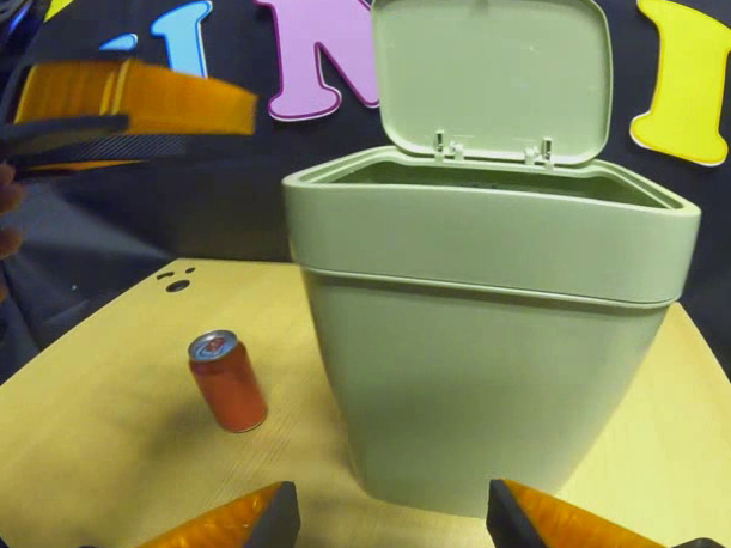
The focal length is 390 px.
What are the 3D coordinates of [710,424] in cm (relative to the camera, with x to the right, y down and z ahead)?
(41.1, 18.1, 28.3)

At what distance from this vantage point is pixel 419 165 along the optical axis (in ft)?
1.036

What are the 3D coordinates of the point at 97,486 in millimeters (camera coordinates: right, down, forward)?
(-316, 254, 293)

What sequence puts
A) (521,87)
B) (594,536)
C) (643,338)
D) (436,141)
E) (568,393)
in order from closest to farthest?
(594,536), (643,338), (568,393), (521,87), (436,141)

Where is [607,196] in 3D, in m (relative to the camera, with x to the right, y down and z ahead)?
(0.182, -0.075, 0.249)

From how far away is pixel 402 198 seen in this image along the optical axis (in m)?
0.148

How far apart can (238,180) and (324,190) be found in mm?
547

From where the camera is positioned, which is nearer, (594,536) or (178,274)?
(594,536)

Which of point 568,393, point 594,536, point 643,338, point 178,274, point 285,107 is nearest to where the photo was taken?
point 594,536

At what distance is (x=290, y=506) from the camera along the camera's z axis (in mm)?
124

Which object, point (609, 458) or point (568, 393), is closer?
point (568, 393)

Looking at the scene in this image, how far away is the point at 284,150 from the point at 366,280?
1.572 feet

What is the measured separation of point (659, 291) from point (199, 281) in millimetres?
795

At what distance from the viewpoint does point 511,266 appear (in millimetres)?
144

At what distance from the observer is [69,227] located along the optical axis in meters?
0.769

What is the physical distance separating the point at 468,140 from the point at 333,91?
27.8cm

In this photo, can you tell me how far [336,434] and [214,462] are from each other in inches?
5.46

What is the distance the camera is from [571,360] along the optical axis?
156 mm

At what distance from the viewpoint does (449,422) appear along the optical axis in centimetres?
20.3

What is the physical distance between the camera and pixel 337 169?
0.249 metres

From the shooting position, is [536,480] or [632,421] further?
[632,421]

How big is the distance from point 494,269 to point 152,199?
0.789 m

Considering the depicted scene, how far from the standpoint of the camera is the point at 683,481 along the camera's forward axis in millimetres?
228
